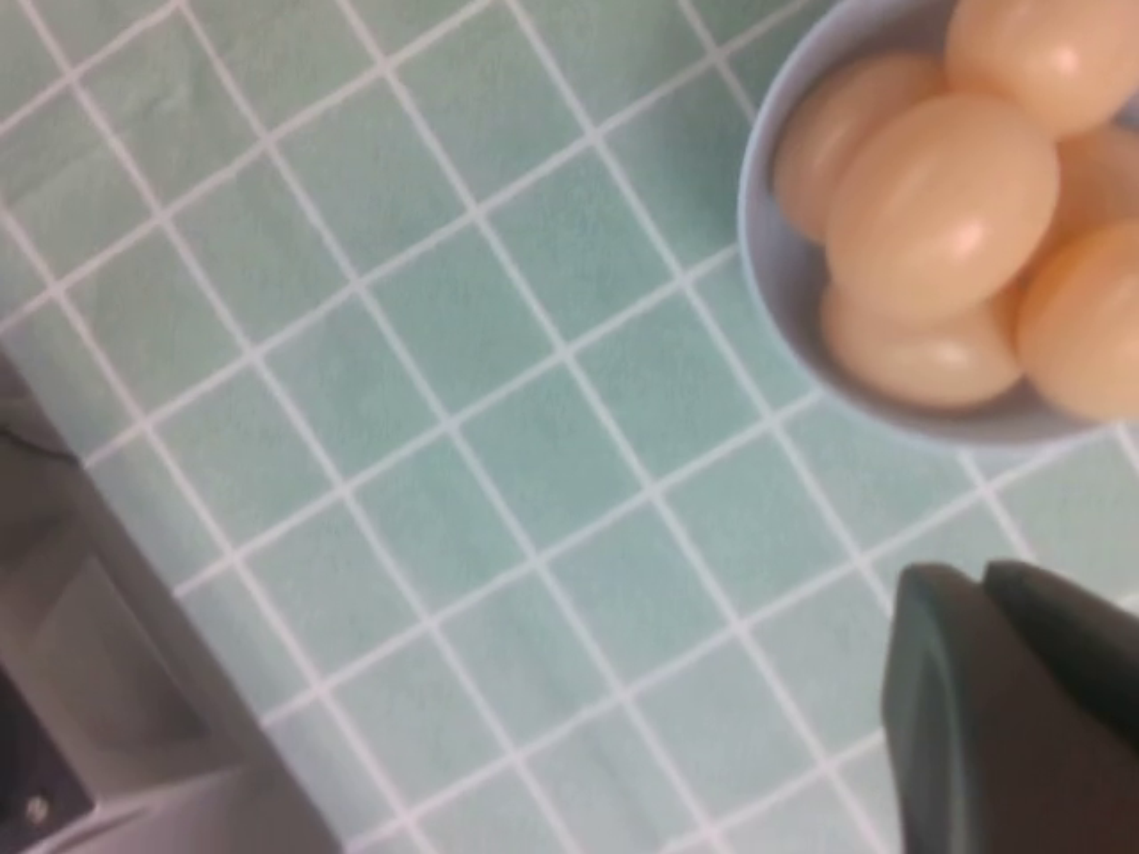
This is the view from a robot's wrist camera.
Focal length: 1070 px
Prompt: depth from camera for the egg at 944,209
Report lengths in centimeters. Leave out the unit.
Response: 22.3

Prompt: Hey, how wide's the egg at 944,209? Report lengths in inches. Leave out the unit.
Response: 1.6

